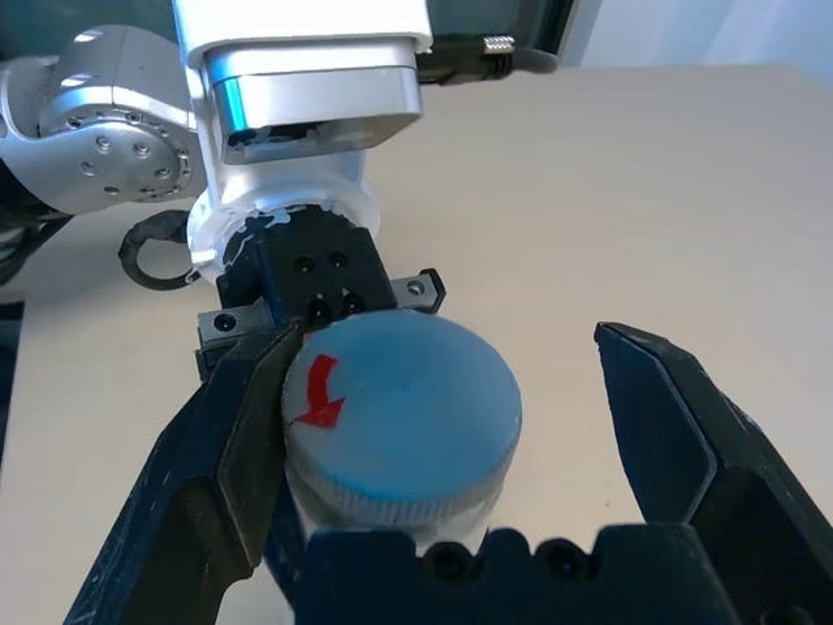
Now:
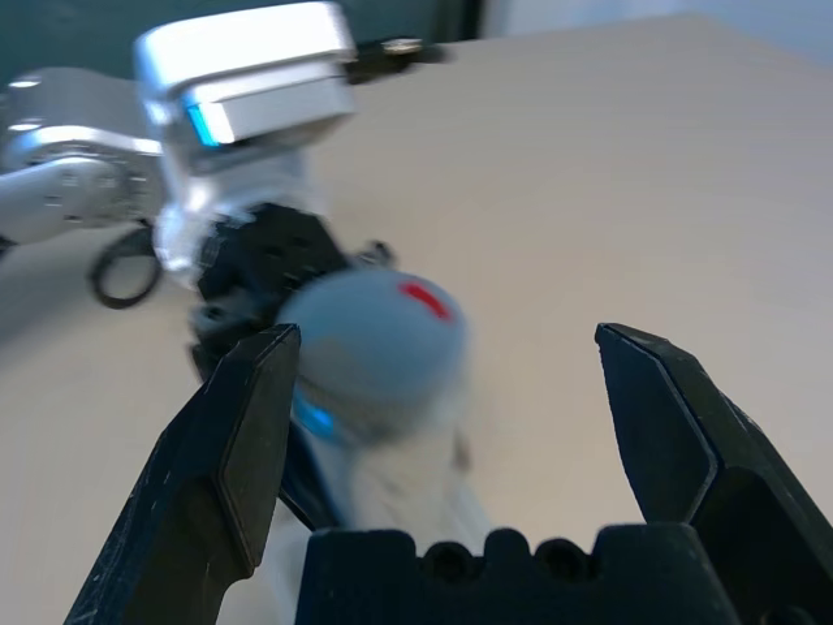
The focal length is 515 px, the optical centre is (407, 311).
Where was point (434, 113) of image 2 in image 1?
[501, 128]
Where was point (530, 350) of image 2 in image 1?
[571, 395]
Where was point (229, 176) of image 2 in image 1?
[270, 168]
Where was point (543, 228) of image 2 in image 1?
[602, 263]
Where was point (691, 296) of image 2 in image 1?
[758, 361]
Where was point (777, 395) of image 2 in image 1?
out of view
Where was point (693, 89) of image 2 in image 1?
[782, 135]
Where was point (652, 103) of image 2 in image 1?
[735, 145]
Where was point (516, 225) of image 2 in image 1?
[572, 256]
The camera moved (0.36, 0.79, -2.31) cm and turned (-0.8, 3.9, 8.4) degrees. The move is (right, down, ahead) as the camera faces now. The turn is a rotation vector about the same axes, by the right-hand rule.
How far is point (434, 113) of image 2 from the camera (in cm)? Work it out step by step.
Match in image 1: (501, 128)
Lens distortion: small
Corrected for the turn = (501, 128) rotated by (0.8, -3.9, -8.4) degrees = (438, 112)
Parallax in x = 438 - 434 = 4 px, too small to triangulate
Estimated depth ≈ 64.0 cm
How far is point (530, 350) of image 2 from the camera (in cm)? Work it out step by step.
Match in image 1: (571, 395)
Lens distortion: small
Corrected for the turn = (571, 395) rotated by (0.8, -3.9, -8.4) degrees = (543, 364)
Parallax in y = 364 - 350 = 14 px
Pixels from centre = 364 - 311 = 53 px
Depth = (focal length × move down - pixels from centre × move ahead) / parallax = (515 × 0.79 - 53 × (-2.31)) / 14 = (406.85 - (-122.43)) / 14 = 529.28 / 14 = 37.8 cm
